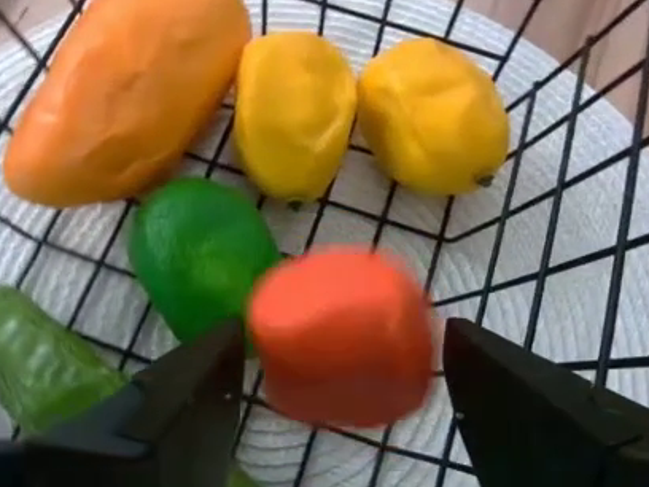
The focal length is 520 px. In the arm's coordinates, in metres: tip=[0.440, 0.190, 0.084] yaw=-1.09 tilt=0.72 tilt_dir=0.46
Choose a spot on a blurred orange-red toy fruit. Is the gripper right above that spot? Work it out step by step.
Blurred orange-red toy fruit: at (341, 336)
Spot straight below the gripper: (354, 342)
Error right in the picture ≈ -0.003 m
Error up in the picture ≈ -0.002 m
Picture right, in the arm's axes = (cos(yaw), sin(yaw)) = (cos(-1.09), sin(-1.09)) = (0.462, -0.887)
Picture up, in the arm's axes = (-sin(yaw), cos(yaw)) = (0.887, 0.462)
Move = error right × picture right + error up × picture up = -0.003 × (0.462, -0.887) + (-0.002) × (0.887, 0.462) = (-0.003, 0.002) m
Target = tip + move = (0.440, 0.190) + (-0.003, 0.002) = (0.437, 0.192) m
Distance to move = √((-0.003)² + 0.002²) = 0.004 m
Lined up (within 0.02 m)? 0.004 < 0.02, so yes
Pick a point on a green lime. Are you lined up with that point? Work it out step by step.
Green lime: at (199, 252)
Spot straight below the gripper: (354, 342)
Error right in the picture ≈ -0.044 m
Error up in the picture ≈ 0.039 m
Picture right, in the arm's axes = (cos(yaw), sin(yaw)) = (cos(-1.09), sin(-1.09)) = (0.462, -0.887)
Picture up, in the arm's axes = (-sin(yaw), cos(yaw)) = (0.887, 0.462)
Move = error right × picture right + error up × picture up = -0.044 × (0.462, -0.887) + 0.039 × (0.887, 0.462) = (0.014, 0.057) m
Target = tip + move = (0.440, 0.190) + (0.014, 0.057) = (0.454, 0.247) m
Distance to move = √(0.014² + 0.057²) = 0.059 m
Lined up (within 0.02 m)? 0.059 ≥ 0.02, so no
